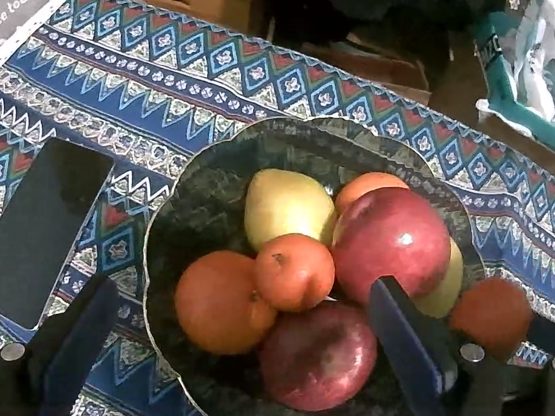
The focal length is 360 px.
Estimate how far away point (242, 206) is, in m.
0.29
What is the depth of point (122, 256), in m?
0.26
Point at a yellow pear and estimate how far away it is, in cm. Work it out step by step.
Pixel: (284, 201)
Opposite edges: (245, 211), (334, 204)
Size in pixels = √((334 - 245)² + (211 - 204)²) = 89 px
Physical size ≈ 6.1 cm
Distance from the camera = focal length × physical size / size in pixels = 360 × 6.1 / 89 = 24.7 cm
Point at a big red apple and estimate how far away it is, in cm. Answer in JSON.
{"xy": [390, 233], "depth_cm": 16.9}
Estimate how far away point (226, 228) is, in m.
0.28
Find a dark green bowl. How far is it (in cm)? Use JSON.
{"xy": [200, 220], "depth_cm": 27.4}
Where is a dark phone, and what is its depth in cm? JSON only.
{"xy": [19, 264], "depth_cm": 23.0}
